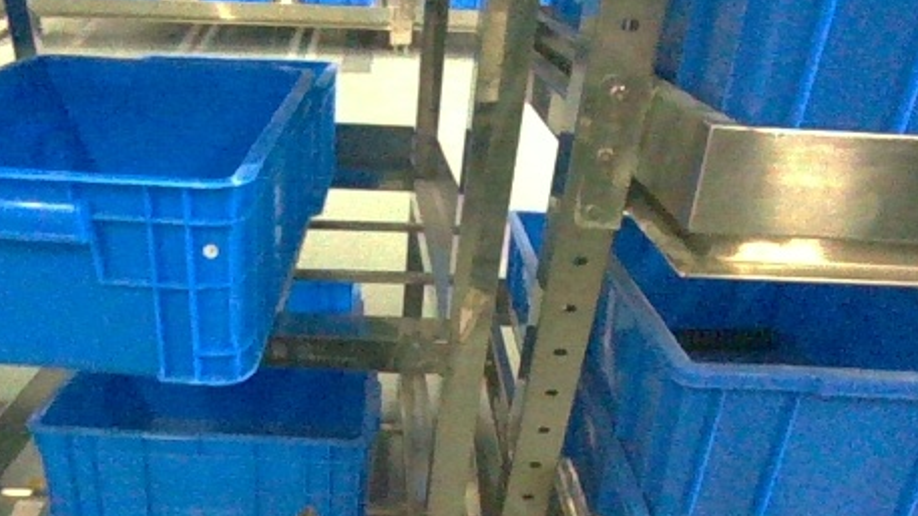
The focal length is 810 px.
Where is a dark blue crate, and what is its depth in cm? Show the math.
Location: (149, 460)
Endpoints: (40, 452), (367, 459)
Size in pixels = sqrt((367 - 40)^2 + (459 - 452)^2) = 327 px
Actual size ≈ 40.7 cm
Distance from the camera = focal length * actual size / size in pixels = 810 * 40.7 / 327 = 100.8 cm
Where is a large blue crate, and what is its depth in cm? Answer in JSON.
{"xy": [51, 213], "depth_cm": 53.4}
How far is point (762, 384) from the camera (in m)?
0.686
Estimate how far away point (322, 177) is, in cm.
101.6
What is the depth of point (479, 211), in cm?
65.6
